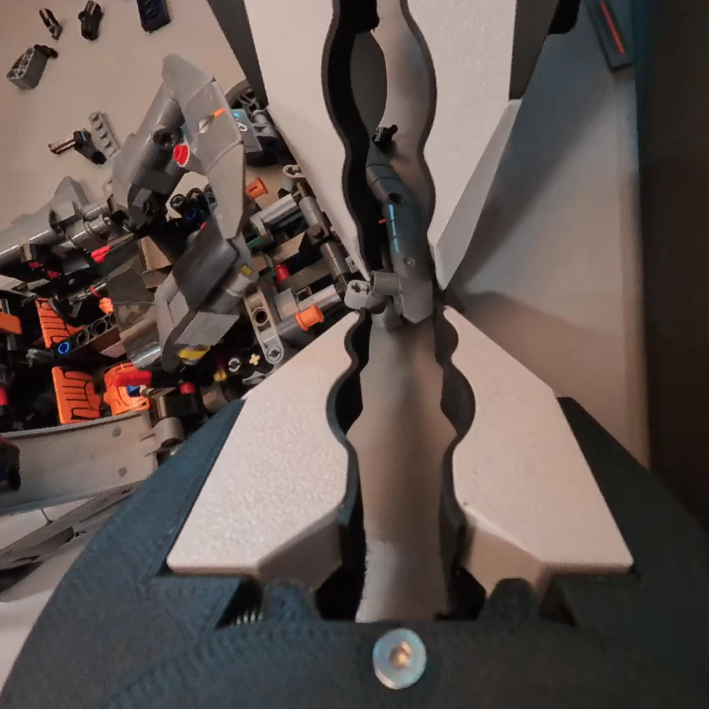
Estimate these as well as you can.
Camera distance of point 105,557?
Answer:
6.8 cm.
Which lies at the greater depth: point 701,560 or point 689,7?
Answer:
Point 689,7.
Depth estimate for point 345,498, please.
Answer:
7.3 cm.
distance from camera to point 302,481?
Answer:
7.7 cm.
Tell me the distance between the camera and point 642,234.
Answer:
15.2 cm.
Less than 20 cm from the camera: is that where point 497,374 is?
Answer:
Yep.
